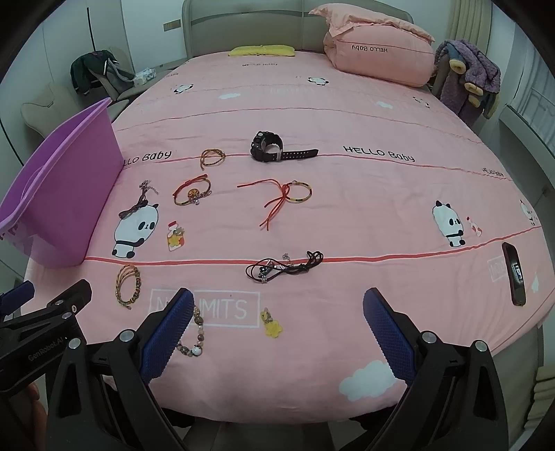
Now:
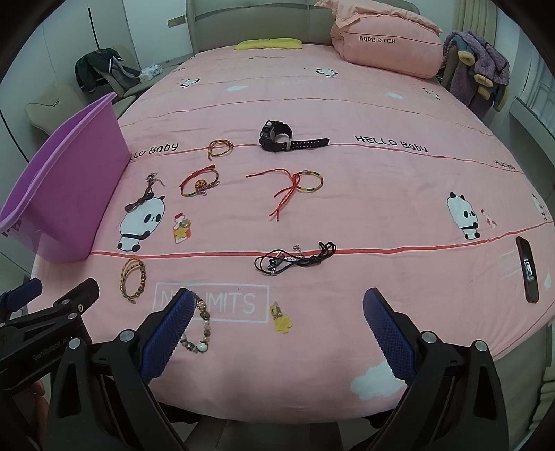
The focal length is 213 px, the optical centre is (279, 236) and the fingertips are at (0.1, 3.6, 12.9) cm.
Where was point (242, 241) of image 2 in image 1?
[234, 249]
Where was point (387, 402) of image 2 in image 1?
[376, 403]
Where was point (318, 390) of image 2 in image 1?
[309, 392]
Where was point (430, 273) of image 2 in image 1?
[415, 279]
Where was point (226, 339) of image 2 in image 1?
[220, 343]
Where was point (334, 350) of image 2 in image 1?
[323, 354]
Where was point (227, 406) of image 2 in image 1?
[222, 408]
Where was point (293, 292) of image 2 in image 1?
[283, 299]
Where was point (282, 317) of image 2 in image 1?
[272, 323]
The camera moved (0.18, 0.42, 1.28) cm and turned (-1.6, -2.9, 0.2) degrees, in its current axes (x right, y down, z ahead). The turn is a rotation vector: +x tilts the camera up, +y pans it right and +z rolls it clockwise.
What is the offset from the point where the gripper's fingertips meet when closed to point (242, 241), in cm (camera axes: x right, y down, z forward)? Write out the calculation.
Same point in image 1: (234, 249)
Lens distortion: small
With the camera's turn undone = (234, 249) rotated by (1.6, 2.9, -0.2) degrees = (245, 243)
Parallax in x = 245 − 242 = 3 px, too small to triangulate
Estimated depth ≈ 27.8 cm
Right of the camera = (x − centre x) × depth / focal length = (242 − 279) × 27.8 / 213 = -4.8 cm
Down from the camera = (y − centre y) × depth / focal length = (241 − 236) × 27.8 / 213 = 0.7 cm
From the fingertips = (right, down, depth) − fingertips = (-4.8, 0.7, 27.8) − (0.1, 3.6, 12.9) = (-4.9, -2.9, 14.9) cm
Would closing now pinch that exact spot? no
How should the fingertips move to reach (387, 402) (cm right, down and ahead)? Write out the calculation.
Same point in image 1: (376, 403)
Lens distortion: too large to triangulate
Estimated depth ≈ 16.5 cm
Right of the camera ≈ 12.6 cm
Down from the camera ≈ 19.2 cm
From the fingertips = (right, down, depth) − fingertips = (12.6, 19.2, 16.5) − (0.1, 3.6, 12.9) = (12.5, 15.6, 3.6) cm
Would closing now pinch that exact spot? no
